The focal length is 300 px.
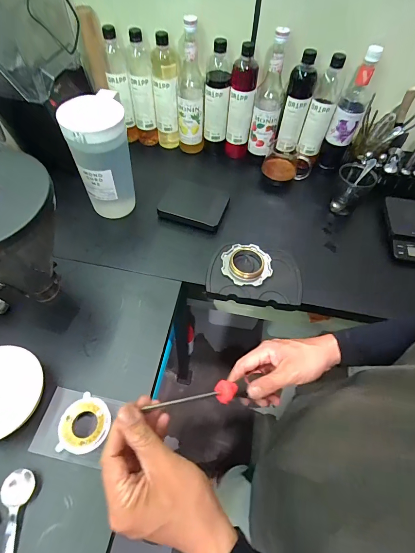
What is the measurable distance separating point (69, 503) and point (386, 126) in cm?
104.5

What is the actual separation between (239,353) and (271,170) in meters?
0.975

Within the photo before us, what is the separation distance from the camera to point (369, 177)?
0.791 m

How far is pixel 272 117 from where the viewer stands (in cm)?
76.9

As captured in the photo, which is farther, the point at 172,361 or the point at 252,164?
the point at 172,361

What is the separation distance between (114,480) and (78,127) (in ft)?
1.776

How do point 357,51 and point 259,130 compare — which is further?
point 259,130

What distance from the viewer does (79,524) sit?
421 mm

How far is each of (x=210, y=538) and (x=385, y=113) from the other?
0.933 metres

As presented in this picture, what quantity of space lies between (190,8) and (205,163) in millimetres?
355

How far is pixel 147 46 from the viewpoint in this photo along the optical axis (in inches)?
26.47

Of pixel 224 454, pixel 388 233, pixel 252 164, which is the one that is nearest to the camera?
pixel 388 233

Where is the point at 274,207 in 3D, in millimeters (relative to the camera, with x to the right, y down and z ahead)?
(180, -185, 799)

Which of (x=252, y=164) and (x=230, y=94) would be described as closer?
(x=230, y=94)

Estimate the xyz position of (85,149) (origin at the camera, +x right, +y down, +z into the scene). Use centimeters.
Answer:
(-23.0, -23.9, 56.5)

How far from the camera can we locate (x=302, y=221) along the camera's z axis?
0.791 m

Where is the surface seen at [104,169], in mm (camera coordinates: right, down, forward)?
(-212, -220, 619)

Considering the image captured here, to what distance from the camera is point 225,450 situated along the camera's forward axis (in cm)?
131.3

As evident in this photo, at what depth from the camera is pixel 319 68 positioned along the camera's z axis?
0.676 m

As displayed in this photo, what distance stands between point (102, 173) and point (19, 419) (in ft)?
1.514

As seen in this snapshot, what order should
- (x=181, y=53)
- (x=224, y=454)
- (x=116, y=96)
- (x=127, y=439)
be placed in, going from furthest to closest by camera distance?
1. (x=224, y=454)
2. (x=181, y=53)
3. (x=116, y=96)
4. (x=127, y=439)

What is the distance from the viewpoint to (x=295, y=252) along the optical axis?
2.371 feet

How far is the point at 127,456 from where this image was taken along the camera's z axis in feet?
0.920
